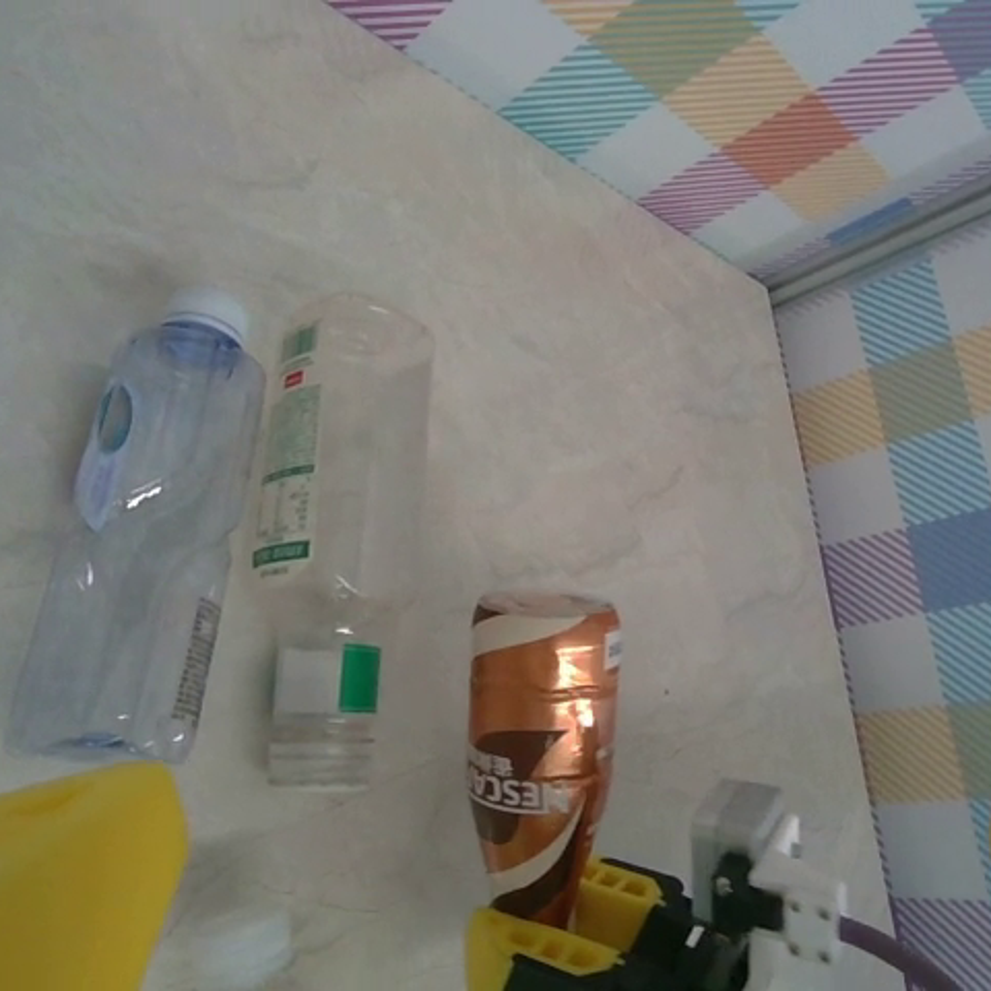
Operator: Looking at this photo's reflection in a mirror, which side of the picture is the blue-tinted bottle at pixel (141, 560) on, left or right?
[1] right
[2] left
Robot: 1
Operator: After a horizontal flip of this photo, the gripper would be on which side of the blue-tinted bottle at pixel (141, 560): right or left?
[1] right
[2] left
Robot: 2
